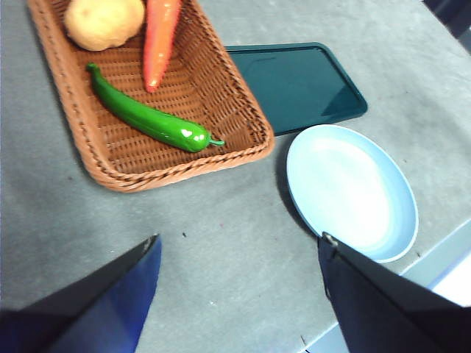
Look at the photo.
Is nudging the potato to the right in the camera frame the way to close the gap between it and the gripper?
yes

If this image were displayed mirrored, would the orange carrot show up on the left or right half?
right

